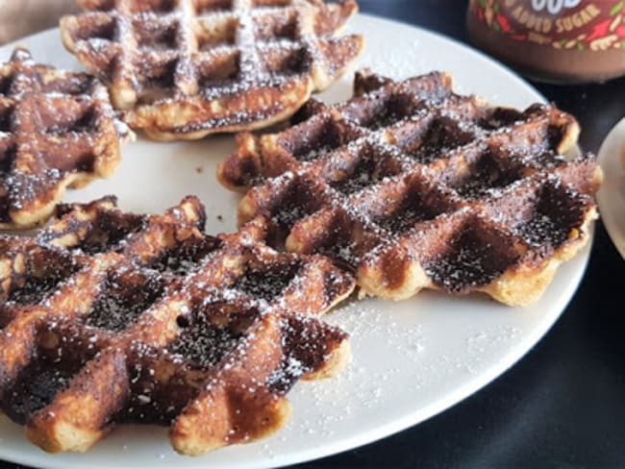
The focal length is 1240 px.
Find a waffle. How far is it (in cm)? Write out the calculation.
Position in the image: (422, 189)
Edge pixels: (220, 166), (592, 207)
Span in the image = √((592 - 220)² + (207 - 166)²) = 374 px
True span ≈ 11.0 cm
Distance = focal length × true span / span in the image = 1240 × 11.0 / 374 = 36.5 cm
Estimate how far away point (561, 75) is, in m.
0.440
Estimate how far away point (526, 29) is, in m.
0.432
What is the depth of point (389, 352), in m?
0.332
